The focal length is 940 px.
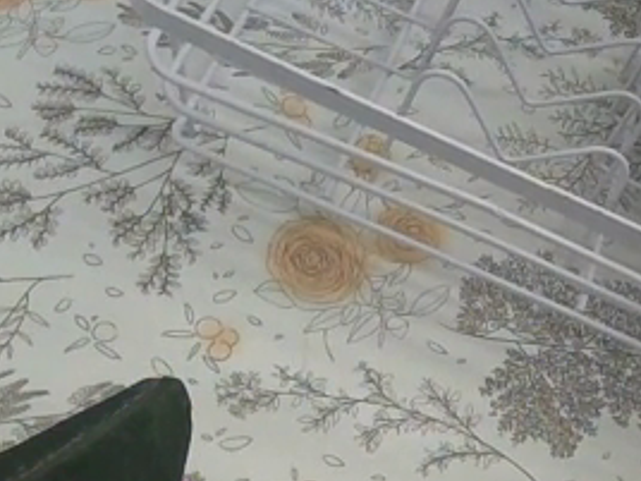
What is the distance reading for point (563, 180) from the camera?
1.376 ft

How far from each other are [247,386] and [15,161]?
0.124 meters

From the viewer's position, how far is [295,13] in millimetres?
435

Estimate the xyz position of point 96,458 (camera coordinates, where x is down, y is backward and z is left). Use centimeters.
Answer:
(2.7, -11.9, 2.7)

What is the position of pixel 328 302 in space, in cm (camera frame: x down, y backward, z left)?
(2.5, -37.4, -0.4)

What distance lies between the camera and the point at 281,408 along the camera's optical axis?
1.156 feet

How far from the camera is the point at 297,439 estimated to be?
348mm

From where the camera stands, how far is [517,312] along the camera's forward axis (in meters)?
0.386

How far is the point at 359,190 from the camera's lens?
0.400 metres

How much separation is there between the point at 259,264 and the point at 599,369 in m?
0.146

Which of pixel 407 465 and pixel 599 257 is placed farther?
pixel 599 257

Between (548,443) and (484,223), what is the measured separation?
0.099 m

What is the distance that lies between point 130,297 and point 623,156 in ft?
0.755

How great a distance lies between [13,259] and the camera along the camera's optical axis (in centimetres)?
36.3

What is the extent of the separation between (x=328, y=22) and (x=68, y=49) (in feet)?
0.367

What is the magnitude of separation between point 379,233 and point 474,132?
8.7cm

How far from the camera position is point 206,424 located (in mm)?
346

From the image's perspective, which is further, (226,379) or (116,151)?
(116,151)

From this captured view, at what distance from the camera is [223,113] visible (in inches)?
15.93

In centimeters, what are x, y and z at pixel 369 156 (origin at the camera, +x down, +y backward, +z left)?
(-3.5, -40.2, -2.2)
